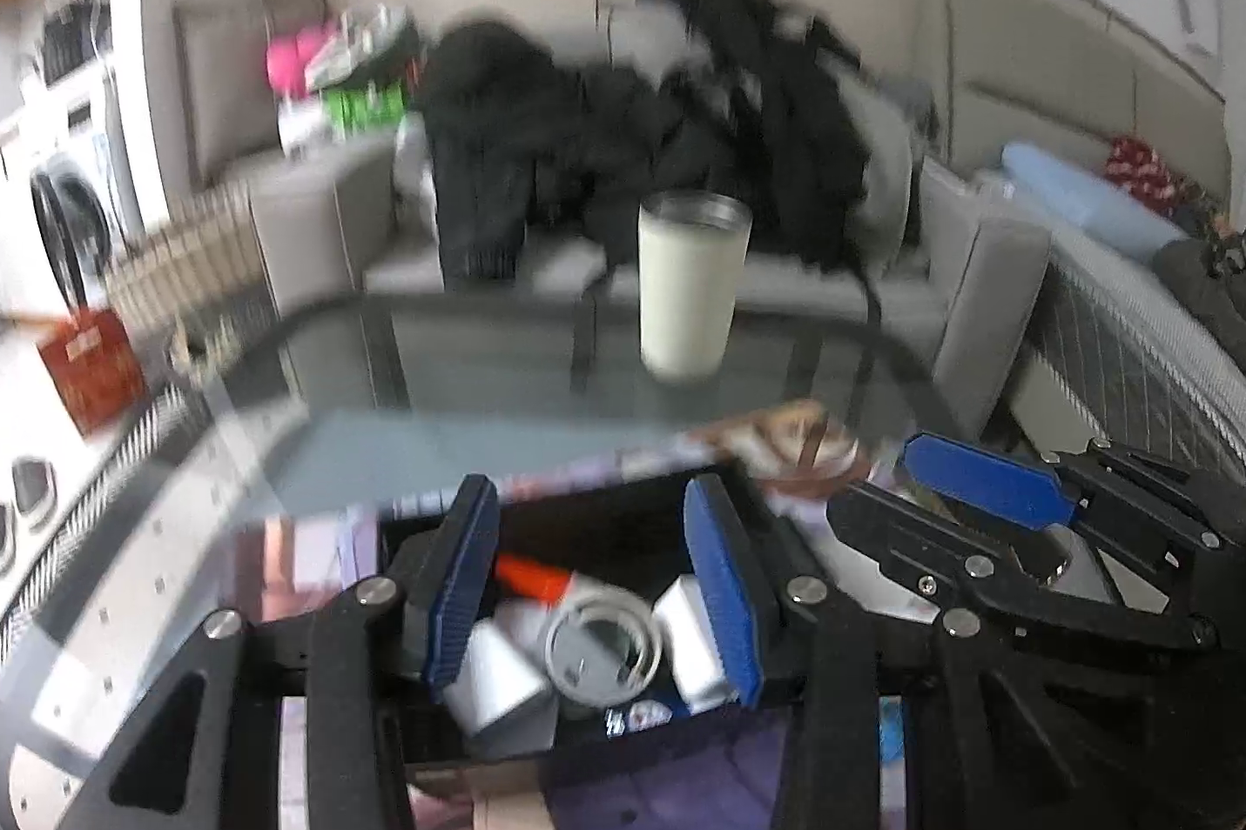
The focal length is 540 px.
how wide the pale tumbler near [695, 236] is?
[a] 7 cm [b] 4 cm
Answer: [a]
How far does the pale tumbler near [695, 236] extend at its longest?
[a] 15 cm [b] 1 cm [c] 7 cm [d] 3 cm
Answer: [a]
